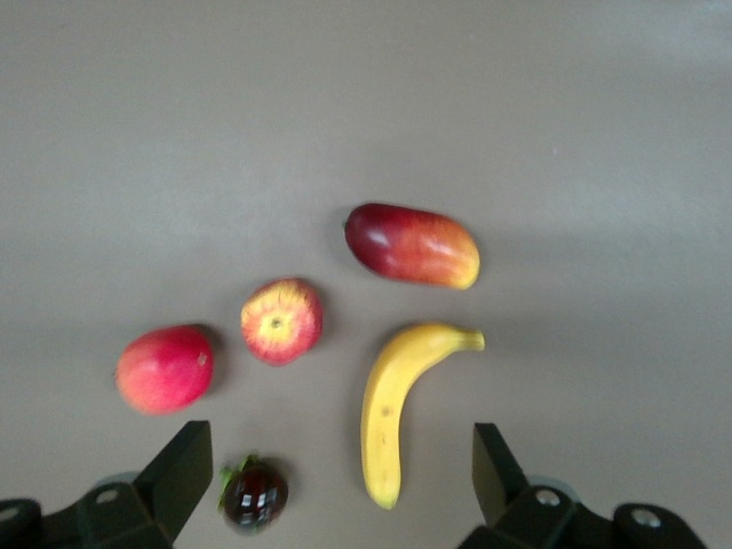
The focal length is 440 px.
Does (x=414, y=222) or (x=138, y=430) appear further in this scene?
(x=138, y=430)

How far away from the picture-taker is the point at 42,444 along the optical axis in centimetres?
44.4

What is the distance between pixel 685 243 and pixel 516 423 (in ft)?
0.78

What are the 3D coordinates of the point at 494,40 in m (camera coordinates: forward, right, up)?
(0.398, 0.113, 0.216)

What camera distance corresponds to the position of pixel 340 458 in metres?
0.45

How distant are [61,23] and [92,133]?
98 mm

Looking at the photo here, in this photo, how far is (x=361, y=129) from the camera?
0.41 meters

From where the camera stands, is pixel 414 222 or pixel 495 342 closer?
pixel 414 222

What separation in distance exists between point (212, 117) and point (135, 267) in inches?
6.29

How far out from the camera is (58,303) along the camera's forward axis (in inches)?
16.81

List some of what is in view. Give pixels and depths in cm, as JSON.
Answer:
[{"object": "yellow banana", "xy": [396, 400], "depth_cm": 40.0}, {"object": "pinkish-red round fruit", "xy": [166, 368], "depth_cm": 36.6}, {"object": "red-yellow mango", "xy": [412, 243], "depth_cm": 36.3}, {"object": "dark glossy fruit", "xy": [254, 494], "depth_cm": 40.1}, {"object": "apple", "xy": [279, 319], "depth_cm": 36.4}]

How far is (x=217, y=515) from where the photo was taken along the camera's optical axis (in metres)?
0.45

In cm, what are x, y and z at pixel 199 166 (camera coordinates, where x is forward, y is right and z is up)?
(41.2, -15.9, 10.5)

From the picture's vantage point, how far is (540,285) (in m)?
0.42

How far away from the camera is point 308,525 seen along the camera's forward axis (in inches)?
17.86

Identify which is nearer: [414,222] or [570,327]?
[414,222]

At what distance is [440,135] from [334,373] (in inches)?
9.76

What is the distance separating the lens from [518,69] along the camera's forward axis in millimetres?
401
